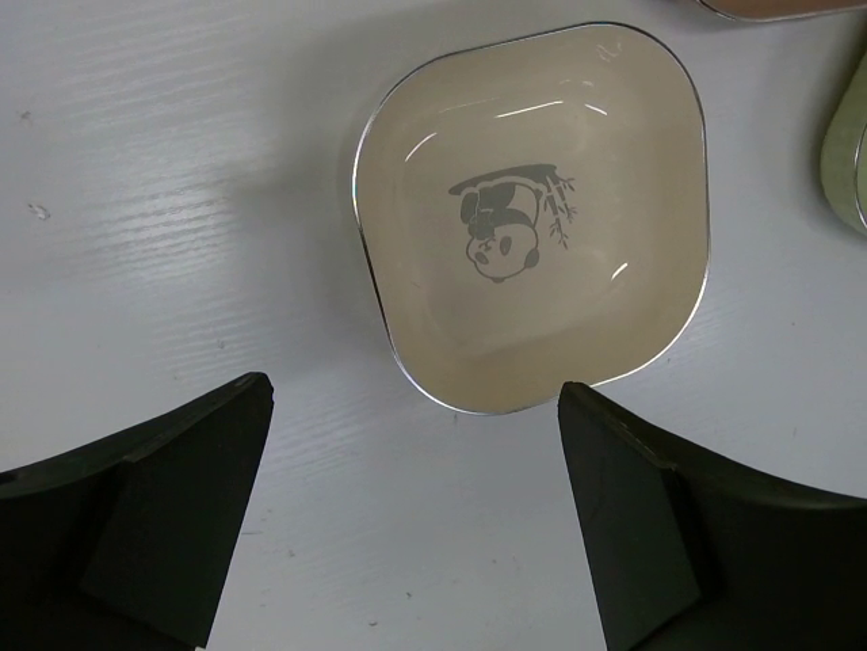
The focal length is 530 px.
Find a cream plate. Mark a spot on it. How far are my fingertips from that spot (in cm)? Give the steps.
Where the fingertips would meet: at (411, 390), depth ~ 14.9 cm
Cream plate: at (531, 190), depth ~ 23.8 cm
Forward = object depth - fingertip depth = 23.8 - 14.9 = 8.9 cm
Right of the fingertips ~ 5.0 cm
Down from the fingertips ~ -7.9 cm
Total distance = sqrt(forward**2 + right**2 + down**2) = sqrt(8.9**2 + 5.0**2 + (-7.9)**2) = 12.9 cm
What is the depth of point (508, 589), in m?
0.309
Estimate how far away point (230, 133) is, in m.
0.205
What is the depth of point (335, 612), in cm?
28.7
